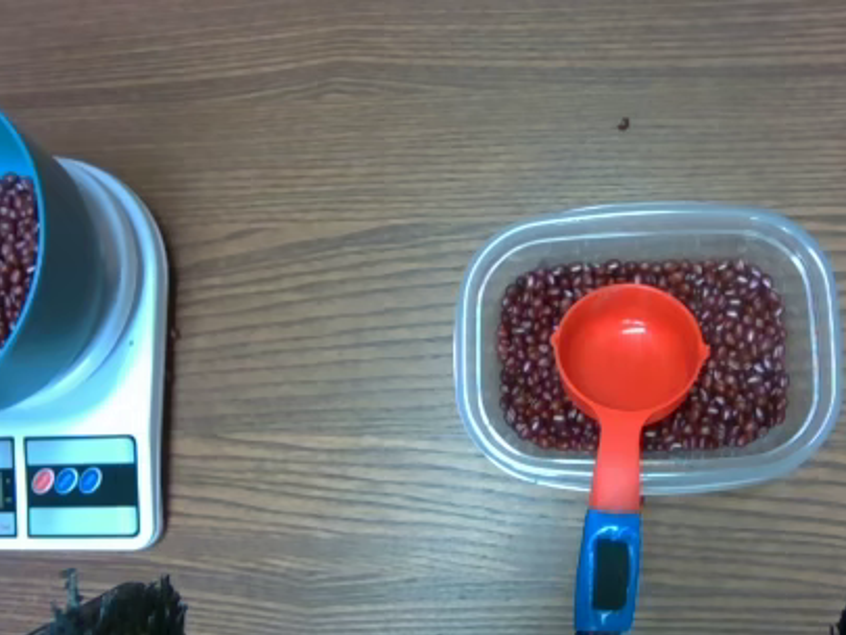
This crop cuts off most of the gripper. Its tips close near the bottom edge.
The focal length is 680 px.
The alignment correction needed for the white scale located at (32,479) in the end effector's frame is 267 mm left and 136 mm down.
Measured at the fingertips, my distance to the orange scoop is 227 mm.
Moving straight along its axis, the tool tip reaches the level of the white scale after 239 mm.
